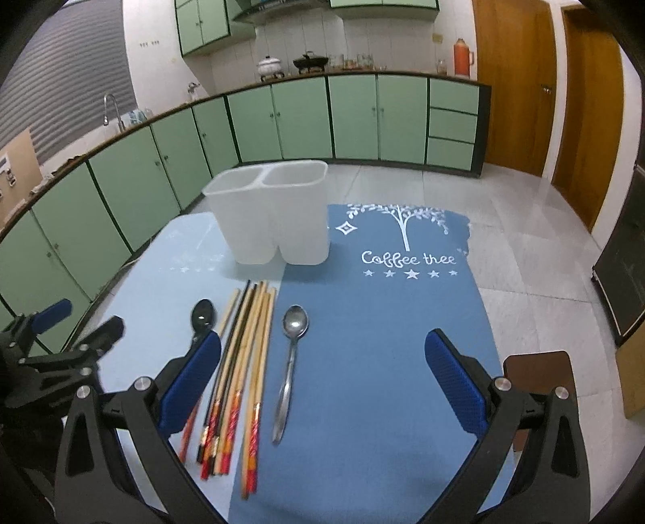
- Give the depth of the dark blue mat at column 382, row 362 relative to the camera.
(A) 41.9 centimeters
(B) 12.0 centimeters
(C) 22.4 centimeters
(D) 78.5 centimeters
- C
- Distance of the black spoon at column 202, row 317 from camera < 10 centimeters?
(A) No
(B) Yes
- A
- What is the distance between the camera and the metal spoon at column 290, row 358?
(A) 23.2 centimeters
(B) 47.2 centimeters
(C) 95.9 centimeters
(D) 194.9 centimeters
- A
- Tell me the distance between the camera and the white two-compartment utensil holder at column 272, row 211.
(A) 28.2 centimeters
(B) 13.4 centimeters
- A
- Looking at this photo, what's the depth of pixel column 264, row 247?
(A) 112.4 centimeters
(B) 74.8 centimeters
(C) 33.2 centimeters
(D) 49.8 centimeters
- C
